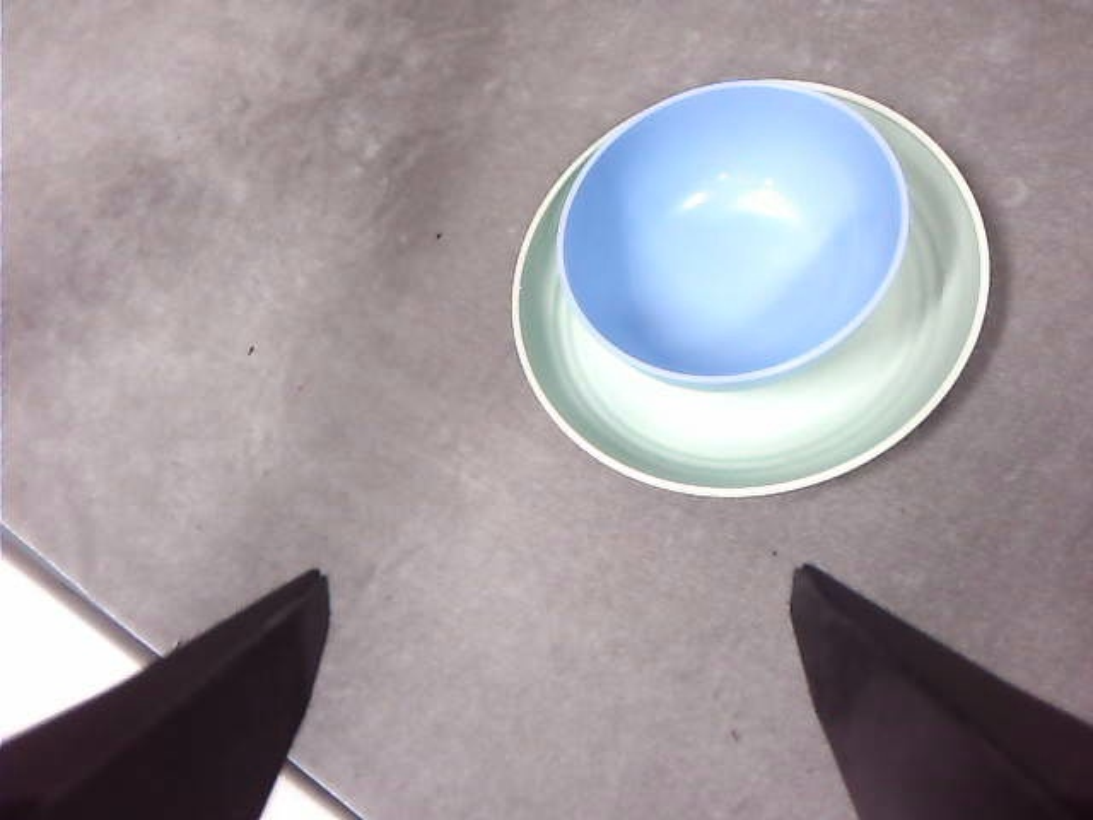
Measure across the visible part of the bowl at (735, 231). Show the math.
Actual size ≈ 13.7 cm
Edges: (579, 309), (892, 153)
Size in the image = √((892 − 579)² + (309 − 153)²) = 350 px
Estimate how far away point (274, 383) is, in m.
0.42
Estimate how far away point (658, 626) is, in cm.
31.9
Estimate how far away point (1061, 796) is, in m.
0.07
